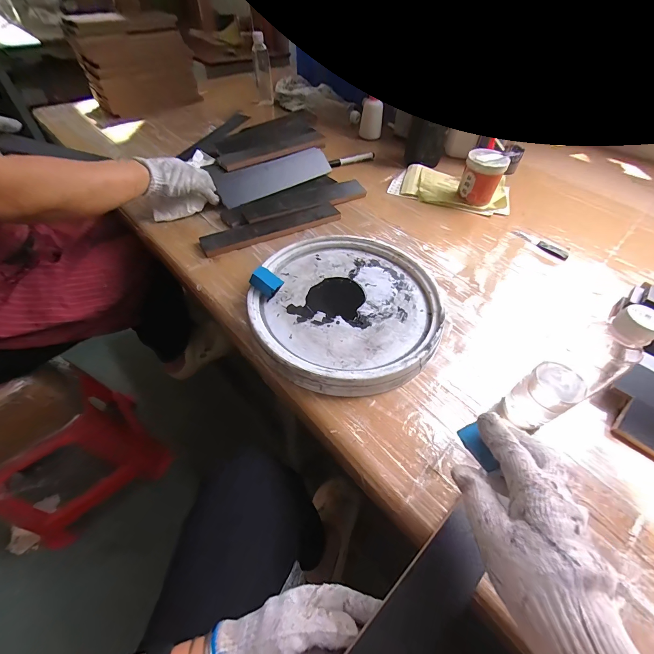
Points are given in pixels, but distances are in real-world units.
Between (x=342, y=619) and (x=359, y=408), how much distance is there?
7.93 inches

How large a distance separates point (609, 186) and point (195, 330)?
4.037 ft

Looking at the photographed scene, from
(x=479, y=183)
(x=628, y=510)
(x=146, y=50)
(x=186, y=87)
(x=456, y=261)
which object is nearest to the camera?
(x=628, y=510)

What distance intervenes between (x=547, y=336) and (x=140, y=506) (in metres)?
1.264

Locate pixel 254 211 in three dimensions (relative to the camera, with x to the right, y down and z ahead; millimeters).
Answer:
(-148, -236, 654)

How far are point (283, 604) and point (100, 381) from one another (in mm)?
1093

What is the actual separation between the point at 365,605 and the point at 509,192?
864 millimetres

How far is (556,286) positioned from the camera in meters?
0.570

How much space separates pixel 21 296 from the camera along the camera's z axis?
54.9 centimetres

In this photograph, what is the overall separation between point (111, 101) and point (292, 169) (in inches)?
25.21

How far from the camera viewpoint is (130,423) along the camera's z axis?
119.2 cm

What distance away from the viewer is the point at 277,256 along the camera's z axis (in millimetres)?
546

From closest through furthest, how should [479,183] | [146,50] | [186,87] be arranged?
[479,183]
[146,50]
[186,87]

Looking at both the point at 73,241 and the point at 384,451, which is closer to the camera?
the point at 384,451

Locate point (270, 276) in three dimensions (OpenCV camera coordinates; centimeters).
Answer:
(-8.6, -7.8, 48.9)

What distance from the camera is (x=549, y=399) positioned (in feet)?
1.219

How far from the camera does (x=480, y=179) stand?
70.3cm

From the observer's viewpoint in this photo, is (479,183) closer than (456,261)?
No

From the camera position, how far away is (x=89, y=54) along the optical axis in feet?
2.784

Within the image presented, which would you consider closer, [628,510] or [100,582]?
[628,510]

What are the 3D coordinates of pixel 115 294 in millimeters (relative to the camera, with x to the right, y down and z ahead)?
(-446, -69, 671)

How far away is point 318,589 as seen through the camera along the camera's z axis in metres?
0.308

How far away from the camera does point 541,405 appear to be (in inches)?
14.68
